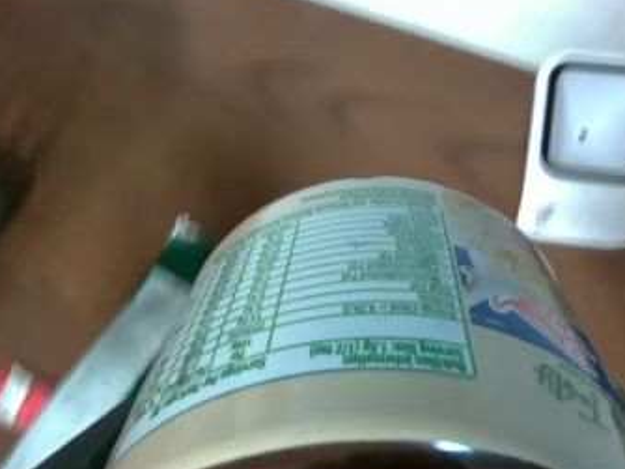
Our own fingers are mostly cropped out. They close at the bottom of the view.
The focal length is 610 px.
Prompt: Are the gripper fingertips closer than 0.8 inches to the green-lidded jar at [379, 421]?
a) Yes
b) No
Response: b

